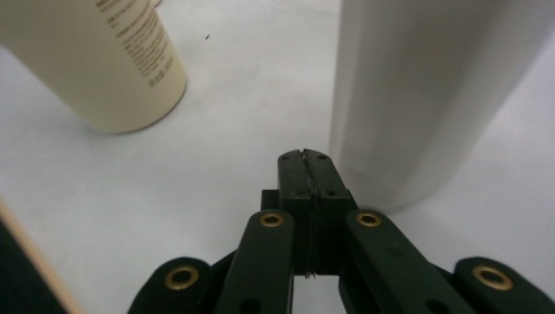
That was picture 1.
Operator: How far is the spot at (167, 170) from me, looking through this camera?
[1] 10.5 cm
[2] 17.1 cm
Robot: [2] 17.1 cm
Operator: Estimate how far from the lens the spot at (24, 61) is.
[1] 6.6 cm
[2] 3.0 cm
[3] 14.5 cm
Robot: [3] 14.5 cm
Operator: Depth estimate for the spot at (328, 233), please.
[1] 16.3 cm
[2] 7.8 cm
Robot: [2] 7.8 cm
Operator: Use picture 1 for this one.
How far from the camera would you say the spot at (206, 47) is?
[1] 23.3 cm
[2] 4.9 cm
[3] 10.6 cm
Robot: [1] 23.3 cm
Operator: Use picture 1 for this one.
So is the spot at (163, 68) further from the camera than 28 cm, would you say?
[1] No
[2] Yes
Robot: [1] No
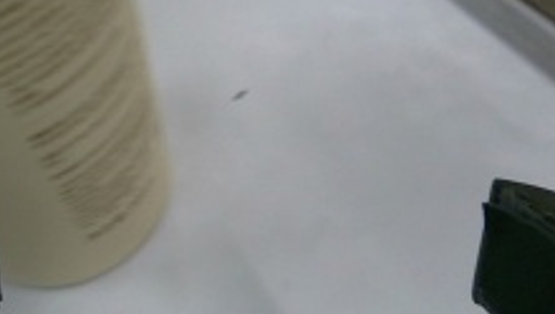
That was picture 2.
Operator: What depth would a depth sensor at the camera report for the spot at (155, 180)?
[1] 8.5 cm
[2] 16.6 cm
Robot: [2] 16.6 cm
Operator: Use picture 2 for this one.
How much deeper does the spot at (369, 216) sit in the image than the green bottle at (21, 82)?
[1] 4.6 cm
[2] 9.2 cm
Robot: [2] 9.2 cm
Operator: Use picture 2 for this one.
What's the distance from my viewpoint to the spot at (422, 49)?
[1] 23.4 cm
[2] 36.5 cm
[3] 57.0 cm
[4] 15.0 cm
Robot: [1] 23.4 cm
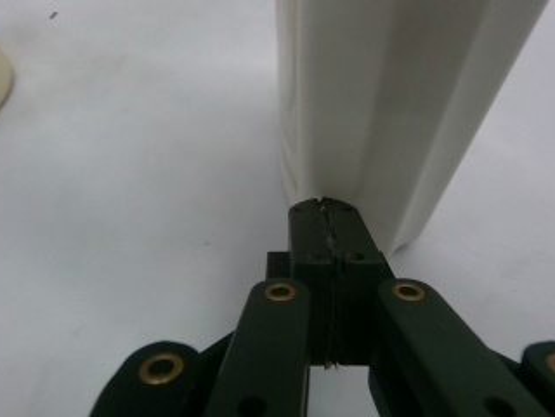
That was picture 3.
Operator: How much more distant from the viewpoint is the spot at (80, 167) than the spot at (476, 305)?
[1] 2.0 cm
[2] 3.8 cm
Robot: [2] 3.8 cm
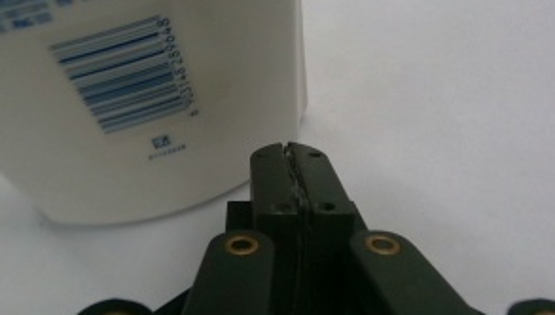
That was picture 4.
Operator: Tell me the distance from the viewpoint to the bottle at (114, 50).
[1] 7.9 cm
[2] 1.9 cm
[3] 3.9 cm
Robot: [1] 7.9 cm
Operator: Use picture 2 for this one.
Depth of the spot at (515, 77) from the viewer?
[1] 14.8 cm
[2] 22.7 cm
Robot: [2] 22.7 cm
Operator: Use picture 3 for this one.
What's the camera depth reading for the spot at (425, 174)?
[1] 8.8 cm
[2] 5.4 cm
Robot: [1] 8.8 cm
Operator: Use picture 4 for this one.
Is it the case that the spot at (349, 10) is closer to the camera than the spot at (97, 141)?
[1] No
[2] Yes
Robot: [1] No
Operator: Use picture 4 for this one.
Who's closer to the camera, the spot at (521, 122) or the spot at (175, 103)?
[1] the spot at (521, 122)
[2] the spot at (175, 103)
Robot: [2] the spot at (175, 103)
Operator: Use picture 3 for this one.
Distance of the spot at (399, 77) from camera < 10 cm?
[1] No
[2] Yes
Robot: [2] Yes
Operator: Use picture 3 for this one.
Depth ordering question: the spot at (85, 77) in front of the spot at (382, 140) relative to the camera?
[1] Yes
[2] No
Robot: [2] No
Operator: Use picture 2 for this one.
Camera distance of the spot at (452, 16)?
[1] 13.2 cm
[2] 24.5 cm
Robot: [2] 24.5 cm
